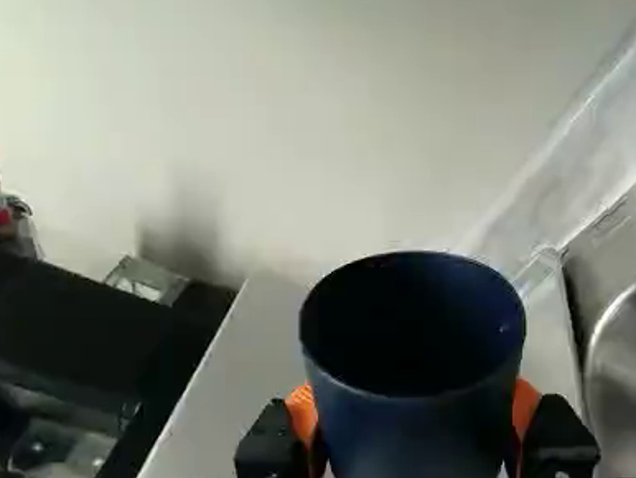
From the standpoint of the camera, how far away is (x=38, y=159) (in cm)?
64.0

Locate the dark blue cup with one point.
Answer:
[424,477]

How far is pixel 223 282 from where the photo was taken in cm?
70.1

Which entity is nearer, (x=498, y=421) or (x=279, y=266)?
(x=498, y=421)

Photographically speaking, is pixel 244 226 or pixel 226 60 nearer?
pixel 226 60

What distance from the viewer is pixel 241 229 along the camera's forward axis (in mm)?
613

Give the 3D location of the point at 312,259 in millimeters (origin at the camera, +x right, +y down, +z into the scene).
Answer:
(-7, 32, 610)

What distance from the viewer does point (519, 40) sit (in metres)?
0.36

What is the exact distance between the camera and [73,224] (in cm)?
71.3

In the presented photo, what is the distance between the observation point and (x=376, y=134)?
1.499ft

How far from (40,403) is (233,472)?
0.745 feet

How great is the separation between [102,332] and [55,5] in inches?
12.95

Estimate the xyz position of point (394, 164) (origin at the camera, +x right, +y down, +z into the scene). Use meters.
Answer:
(0.090, -0.086, 0.471)

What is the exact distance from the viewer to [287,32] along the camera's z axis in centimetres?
42.6

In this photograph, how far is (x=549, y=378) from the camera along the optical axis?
1.098 feet

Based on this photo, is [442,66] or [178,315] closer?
[442,66]

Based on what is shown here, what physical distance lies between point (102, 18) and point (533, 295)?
535mm

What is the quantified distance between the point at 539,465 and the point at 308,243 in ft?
1.63
